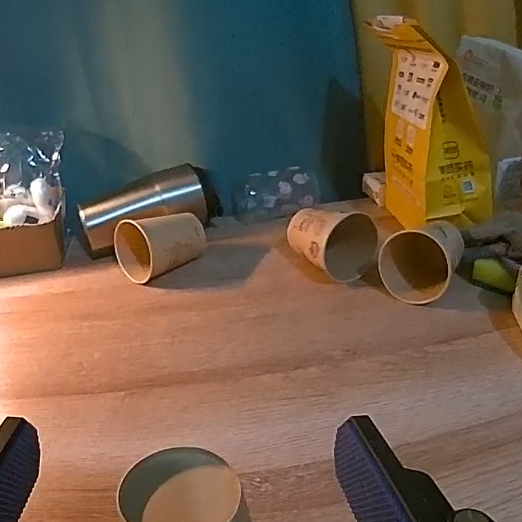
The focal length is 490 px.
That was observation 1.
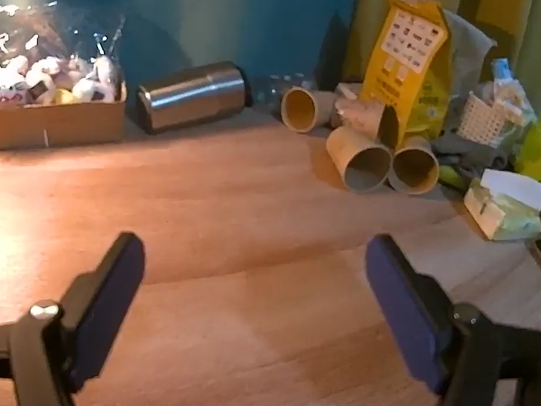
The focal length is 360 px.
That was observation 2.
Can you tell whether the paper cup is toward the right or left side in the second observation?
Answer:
Right.
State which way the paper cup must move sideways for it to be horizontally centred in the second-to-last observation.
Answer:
Right.
